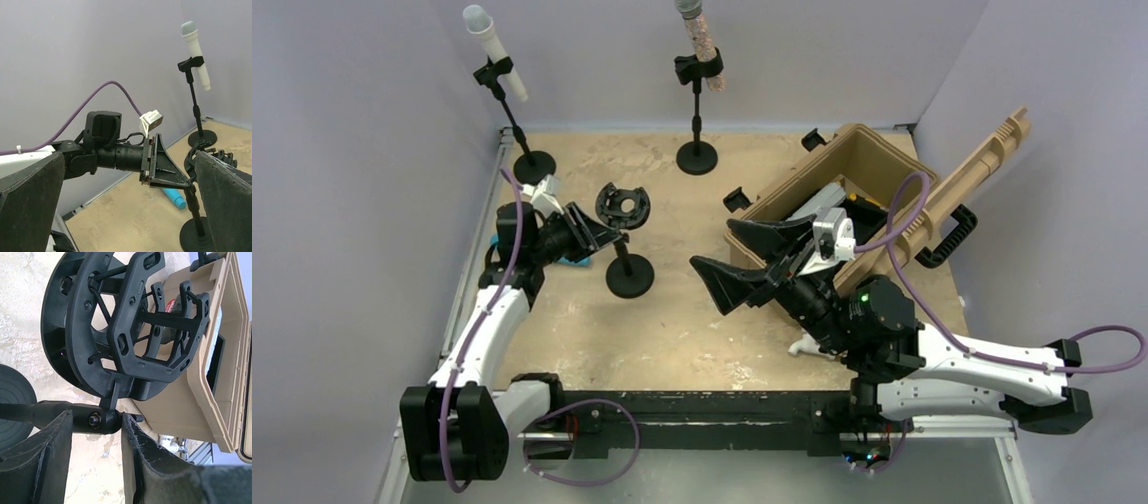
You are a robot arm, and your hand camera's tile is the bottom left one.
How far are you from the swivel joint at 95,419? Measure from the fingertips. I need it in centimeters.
0.7 cm
